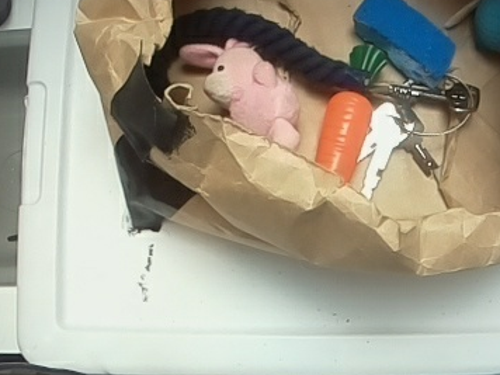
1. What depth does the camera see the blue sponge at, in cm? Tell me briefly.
Roughly 27.9cm from the viewpoint.
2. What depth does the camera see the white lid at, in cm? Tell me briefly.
Roughly 28.4cm from the viewpoint.
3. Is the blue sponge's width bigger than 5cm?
nope
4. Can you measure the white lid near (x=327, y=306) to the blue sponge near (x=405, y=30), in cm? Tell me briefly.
~17.6cm
